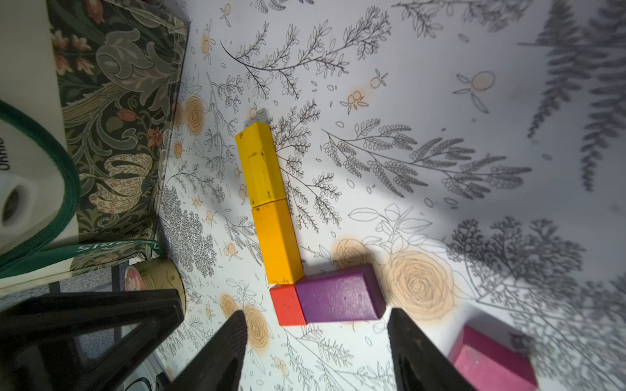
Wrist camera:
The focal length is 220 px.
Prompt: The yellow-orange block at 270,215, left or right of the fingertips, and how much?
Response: 36 mm left

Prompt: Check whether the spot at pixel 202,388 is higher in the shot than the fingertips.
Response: no

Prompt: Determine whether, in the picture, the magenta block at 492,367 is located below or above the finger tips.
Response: below

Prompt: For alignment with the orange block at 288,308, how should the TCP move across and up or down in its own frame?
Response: 23 mm left and 63 mm down

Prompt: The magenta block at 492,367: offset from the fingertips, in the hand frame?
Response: 80 mm right, 22 mm down and 5 mm back

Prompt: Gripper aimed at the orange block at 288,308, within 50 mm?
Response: no

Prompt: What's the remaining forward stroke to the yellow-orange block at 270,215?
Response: 84 mm

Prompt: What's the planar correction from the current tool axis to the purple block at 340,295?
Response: 15 mm right and 30 mm down

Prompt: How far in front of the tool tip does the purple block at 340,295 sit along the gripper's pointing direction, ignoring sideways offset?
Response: 39 mm

